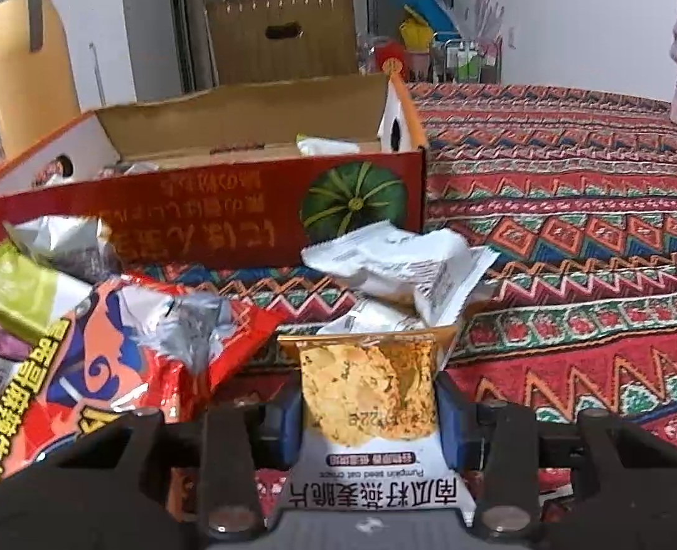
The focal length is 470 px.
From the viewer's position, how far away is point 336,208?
0.25 m

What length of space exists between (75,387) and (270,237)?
144mm

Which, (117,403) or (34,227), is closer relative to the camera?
(117,403)

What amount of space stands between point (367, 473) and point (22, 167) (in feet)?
1.25

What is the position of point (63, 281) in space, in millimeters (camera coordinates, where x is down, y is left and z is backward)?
(4, 147, -218)

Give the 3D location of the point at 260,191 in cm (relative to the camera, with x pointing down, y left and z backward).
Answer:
(-4.5, 4.3, -24.7)

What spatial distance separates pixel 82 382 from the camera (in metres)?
0.15

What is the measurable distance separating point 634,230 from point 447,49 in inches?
71.86

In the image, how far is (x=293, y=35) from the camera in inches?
44.22

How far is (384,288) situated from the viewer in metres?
0.19

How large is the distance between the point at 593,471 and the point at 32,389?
0.18 metres

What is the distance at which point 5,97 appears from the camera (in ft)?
1.68

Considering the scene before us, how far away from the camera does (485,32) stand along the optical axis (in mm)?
1984

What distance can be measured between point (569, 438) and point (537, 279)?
18.2 cm

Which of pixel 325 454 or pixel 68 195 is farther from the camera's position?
pixel 68 195

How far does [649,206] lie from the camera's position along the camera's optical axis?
319 mm

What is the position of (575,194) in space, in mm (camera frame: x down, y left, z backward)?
(-65, -189, -337)

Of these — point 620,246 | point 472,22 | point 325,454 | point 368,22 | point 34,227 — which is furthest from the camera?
point 368,22

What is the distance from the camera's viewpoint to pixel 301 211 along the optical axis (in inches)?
10.01

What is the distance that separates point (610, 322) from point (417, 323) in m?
0.11

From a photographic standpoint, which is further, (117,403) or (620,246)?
(620,246)

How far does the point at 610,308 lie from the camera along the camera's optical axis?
22.2 cm

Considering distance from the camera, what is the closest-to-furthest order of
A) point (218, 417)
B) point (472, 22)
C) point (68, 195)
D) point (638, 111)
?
1. point (218, 417)
2. point (68, 195)
3. point (638, 111)
4. point (472, 22)
